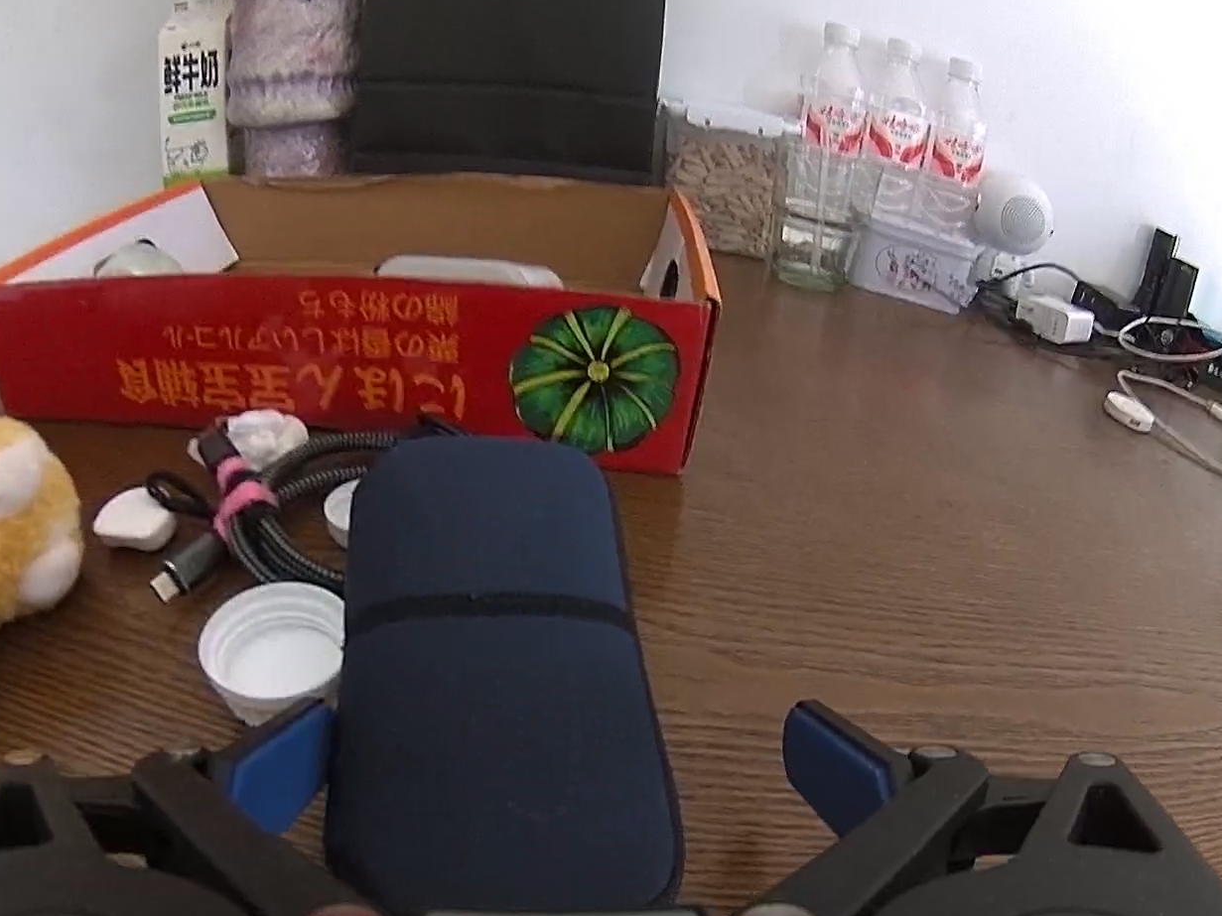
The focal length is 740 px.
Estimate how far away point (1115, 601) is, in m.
0.244
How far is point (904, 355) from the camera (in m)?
0.437
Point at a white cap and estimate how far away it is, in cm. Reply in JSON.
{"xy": [271, 650], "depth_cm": 17.5}
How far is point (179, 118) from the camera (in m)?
0.571
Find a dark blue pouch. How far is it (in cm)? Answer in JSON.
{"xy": [494, 640], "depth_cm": 15.6}
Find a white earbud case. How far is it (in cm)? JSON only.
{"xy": [132, 518], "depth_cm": 21.8}
